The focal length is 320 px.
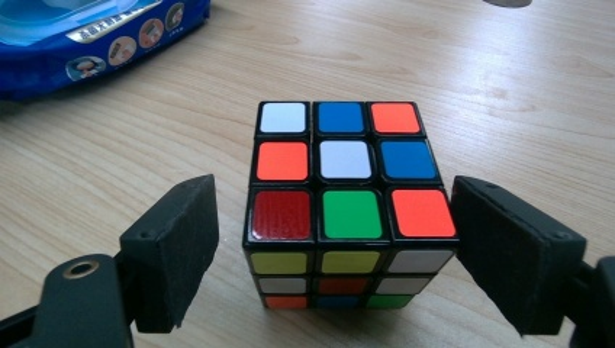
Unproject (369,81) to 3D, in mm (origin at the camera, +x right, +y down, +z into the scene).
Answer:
(42, -62, 212)

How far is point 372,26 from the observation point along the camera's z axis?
10.11 inches

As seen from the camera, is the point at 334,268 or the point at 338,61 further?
the point at 338,61

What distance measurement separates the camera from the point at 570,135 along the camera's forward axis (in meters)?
0.181

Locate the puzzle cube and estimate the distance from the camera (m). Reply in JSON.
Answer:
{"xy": [344, 196], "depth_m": 0.075}

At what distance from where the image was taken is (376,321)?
0.393ft

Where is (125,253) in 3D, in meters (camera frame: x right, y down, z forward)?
(-0.036, 0.016, 0.061)

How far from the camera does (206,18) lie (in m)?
0.260

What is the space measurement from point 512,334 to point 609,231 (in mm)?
75

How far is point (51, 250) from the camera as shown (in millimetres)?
136

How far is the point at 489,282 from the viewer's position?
0.076m

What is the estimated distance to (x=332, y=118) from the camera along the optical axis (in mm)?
90

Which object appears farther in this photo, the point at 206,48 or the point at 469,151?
the point at 206,48

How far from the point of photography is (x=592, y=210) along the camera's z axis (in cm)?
15.1

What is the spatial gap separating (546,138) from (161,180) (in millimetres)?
214

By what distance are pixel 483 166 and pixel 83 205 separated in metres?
0.204

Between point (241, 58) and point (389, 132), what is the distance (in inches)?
6.79

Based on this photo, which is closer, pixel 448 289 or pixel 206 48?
pixel 448 289
